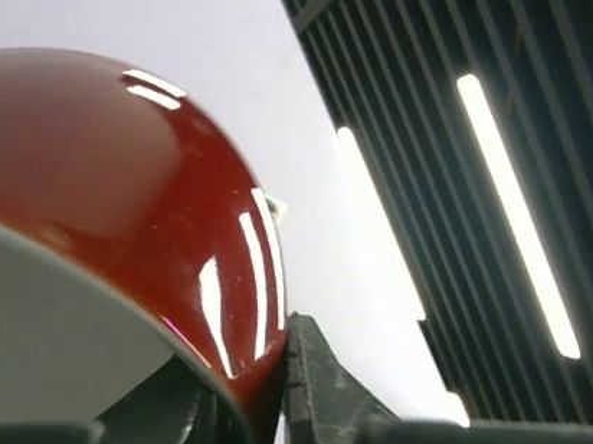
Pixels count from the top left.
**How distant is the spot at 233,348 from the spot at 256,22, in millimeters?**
862

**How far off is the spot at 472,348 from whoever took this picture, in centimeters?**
317.1

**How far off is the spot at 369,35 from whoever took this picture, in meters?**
2.882

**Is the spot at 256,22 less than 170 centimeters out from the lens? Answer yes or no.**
yes

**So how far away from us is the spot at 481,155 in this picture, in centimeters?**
261.3

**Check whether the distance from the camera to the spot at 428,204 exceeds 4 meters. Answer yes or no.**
no

